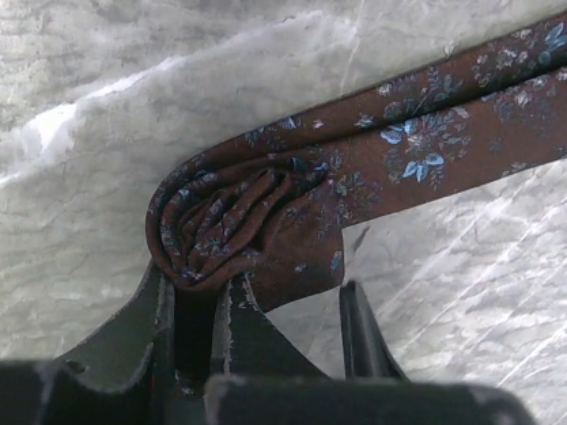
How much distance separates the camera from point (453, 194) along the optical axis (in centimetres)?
20.6

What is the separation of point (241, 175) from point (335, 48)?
47 millimetres

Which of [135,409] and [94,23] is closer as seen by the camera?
[135,409]

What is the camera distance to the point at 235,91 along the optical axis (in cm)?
15.4

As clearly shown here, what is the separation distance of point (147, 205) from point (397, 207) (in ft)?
0.28

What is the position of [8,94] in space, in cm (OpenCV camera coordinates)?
(-7.2, -3.1, 13.2)

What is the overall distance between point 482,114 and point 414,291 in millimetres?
82

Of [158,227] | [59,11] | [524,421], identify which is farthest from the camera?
[158,227]

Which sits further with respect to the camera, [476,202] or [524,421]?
[476,202]

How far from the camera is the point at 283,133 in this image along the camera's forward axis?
0.17 meters

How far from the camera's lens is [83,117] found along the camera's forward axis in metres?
0.14

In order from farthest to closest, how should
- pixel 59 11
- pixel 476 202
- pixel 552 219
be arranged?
pixel 552 219 > pixel 476 202 > pixel 59 11

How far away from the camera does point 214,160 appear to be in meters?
0.16

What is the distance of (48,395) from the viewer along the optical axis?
0.03m

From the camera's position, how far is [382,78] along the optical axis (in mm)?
169

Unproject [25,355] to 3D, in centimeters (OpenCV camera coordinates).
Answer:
(-9.0, 5.0, 17.8)

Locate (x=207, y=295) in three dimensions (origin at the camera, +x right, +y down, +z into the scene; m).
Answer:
(-0.017, 0.018, 0.118)

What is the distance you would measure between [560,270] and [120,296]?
0.643ft

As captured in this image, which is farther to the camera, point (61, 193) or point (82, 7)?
point (61, 193)

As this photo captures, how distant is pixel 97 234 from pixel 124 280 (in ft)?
0.07

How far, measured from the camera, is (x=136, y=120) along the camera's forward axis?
5.83 inches

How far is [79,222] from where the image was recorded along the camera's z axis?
15.8 cm

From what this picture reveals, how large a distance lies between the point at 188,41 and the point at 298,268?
7.3 centimetres
